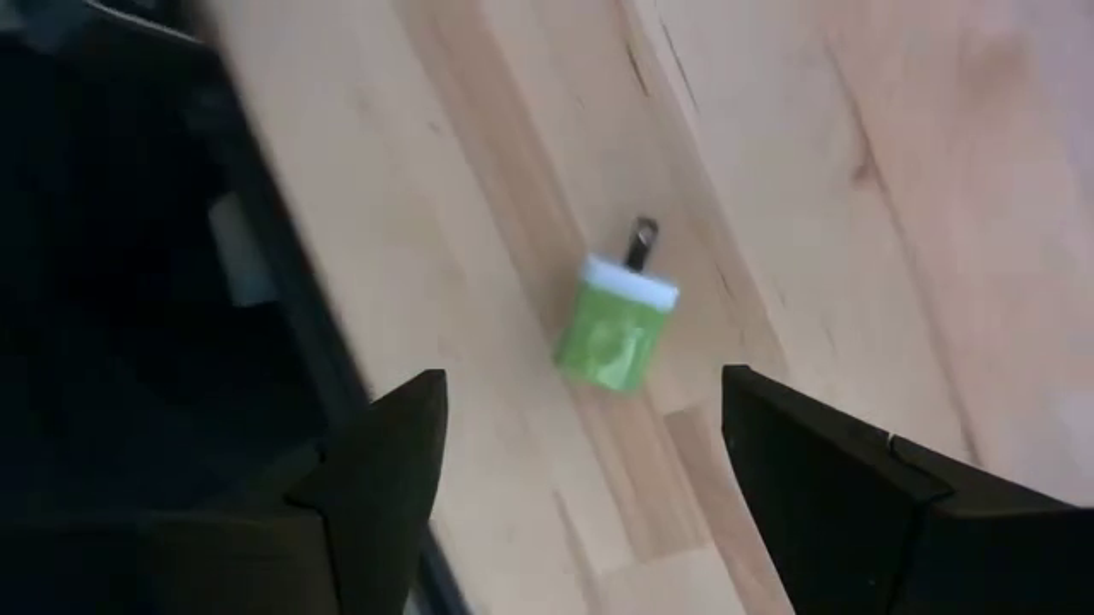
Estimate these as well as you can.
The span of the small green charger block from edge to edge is 26 mm.
